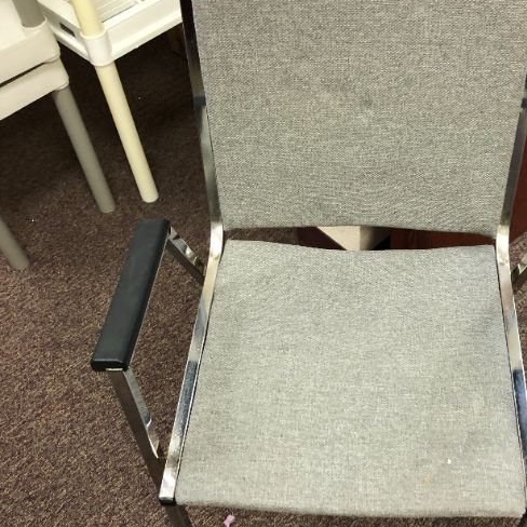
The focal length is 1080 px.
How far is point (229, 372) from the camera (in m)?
1.536
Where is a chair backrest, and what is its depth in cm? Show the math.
Location: (364, 75)
Edge pixels: (202, 71), (526, 78)
Size in pixels = sqrt((526 - 202)**2 + (78 - 71)**2) = 324 px
True size ~ 44.0 cm
Depth = focal length * true size / size in pixels = 1080 * 44.0 / 324 = 146.7 cm
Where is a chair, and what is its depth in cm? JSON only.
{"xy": [356, 319], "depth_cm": 159.8}
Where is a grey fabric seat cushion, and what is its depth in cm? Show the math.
Location: (354, 386)
Edge pixels: (199, 379), (510, 392)
Size in pixels = sqrt((510 - 199)**2 + (392 - 379)**2) = 311 px
True size ~ 43.6 cm
Depth = focal length * true size / size in pixels = 1080 * 43.6 / 311 = 151.4 cm
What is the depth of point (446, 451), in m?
1.447
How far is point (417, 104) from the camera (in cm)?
149.8
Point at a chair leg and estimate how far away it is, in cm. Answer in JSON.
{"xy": [156, 471], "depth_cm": 145.5}
